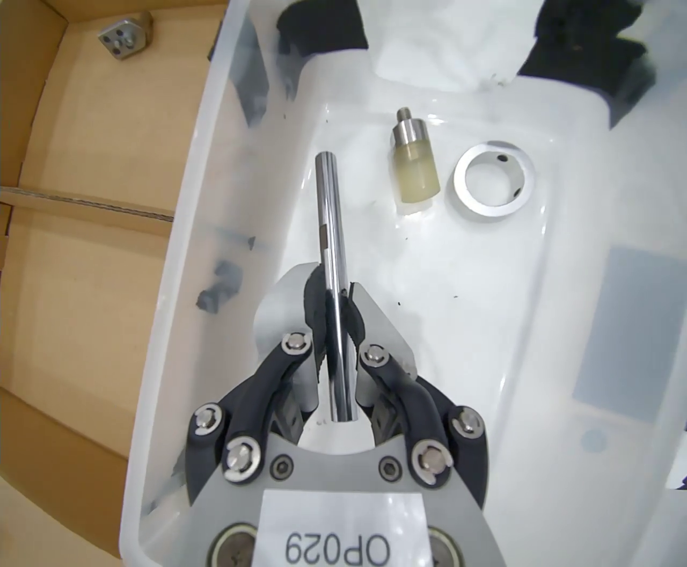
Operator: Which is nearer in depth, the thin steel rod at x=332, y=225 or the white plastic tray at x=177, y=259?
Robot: The white plastic tray
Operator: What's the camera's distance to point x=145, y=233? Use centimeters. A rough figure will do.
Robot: 21 cm
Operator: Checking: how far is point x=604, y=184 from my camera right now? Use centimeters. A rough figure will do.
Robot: 16 cm
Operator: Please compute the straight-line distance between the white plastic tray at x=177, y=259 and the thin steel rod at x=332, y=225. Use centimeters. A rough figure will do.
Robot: 7 cm
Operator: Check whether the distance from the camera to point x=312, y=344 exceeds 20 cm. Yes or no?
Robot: No
